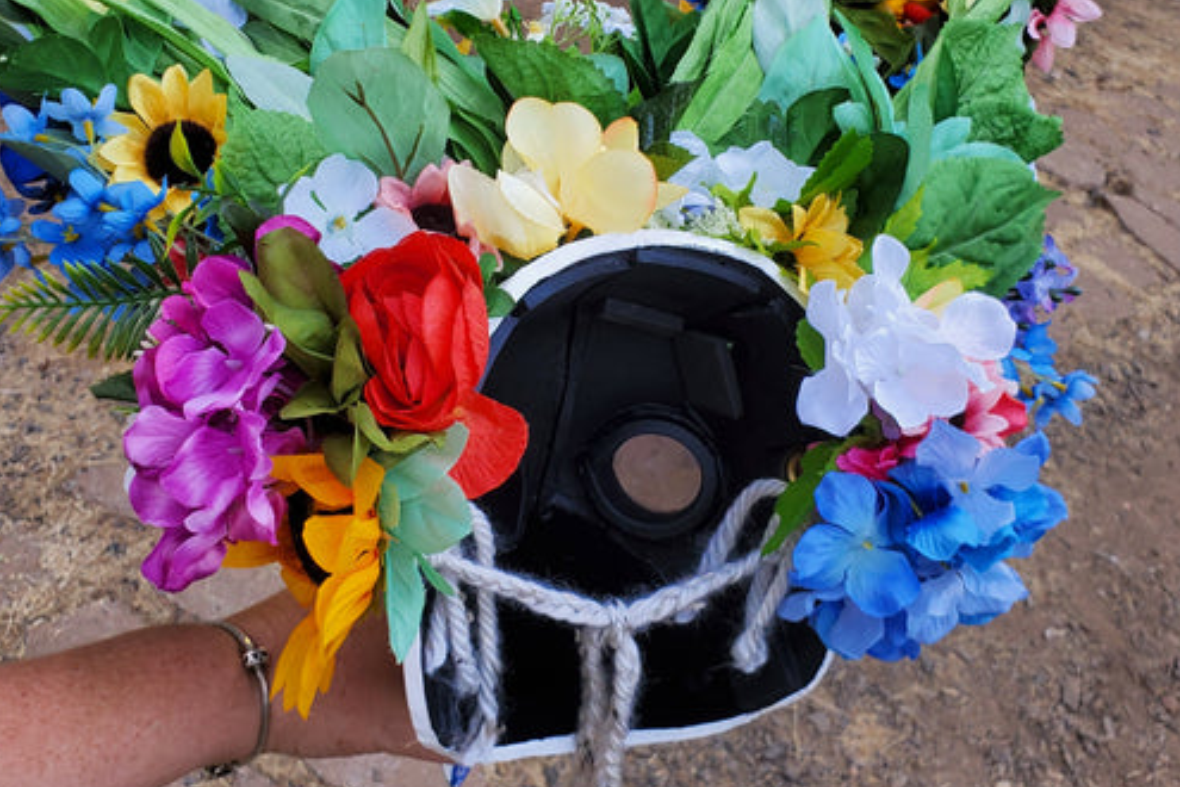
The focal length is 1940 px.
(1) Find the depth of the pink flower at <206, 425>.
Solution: About 734 millimetres.
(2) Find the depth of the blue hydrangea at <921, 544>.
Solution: About 746 millimetres.
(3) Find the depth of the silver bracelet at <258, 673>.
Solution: About 945 millimetres.
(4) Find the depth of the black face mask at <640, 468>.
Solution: About 841 millimetres.
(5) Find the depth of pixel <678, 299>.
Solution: About 812 millimetres.
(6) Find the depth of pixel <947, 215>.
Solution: About 821 millimetres.
